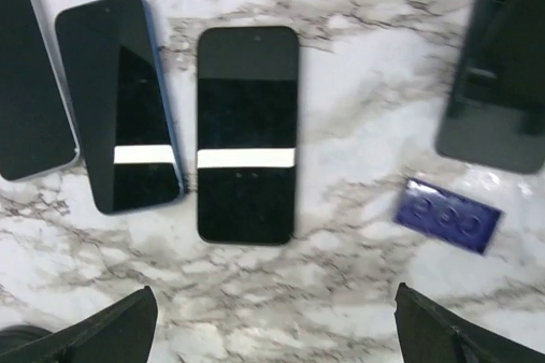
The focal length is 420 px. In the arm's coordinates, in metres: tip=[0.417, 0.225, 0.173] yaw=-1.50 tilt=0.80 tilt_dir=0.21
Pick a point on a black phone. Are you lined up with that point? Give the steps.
Black phone: at (5, 56)
Spot straight below the gripper: (314, 254)
Gap right in the picture ≈ -0.224 m
Gap up in the picture ≈ 0.147 m
Picture right, in the arm's axes = (cos(yaw), sin(yaw)) = (cos(-1.50), sin(-1.50)) = (0.071, -0.997)
Picture up, in the arm's axes = (-sin(yaw), cos(yaw)) = (0.997, 0.071)
Move = gap right × picture right + gap up × picture up = -0.224 × (0.071, -0.997) + 0.147 × (0.997, 0.071) = (0.131, 0.234) m
New position = tip + move = (0.417, 0.225) + (0.131, 0.234) = (0.548, 0.459) m
Length of the move = √(0.131² + 0.234²) = 0.268 m
Lined up (within 0.02 m)? 0.268 ≥ 0.02, so no
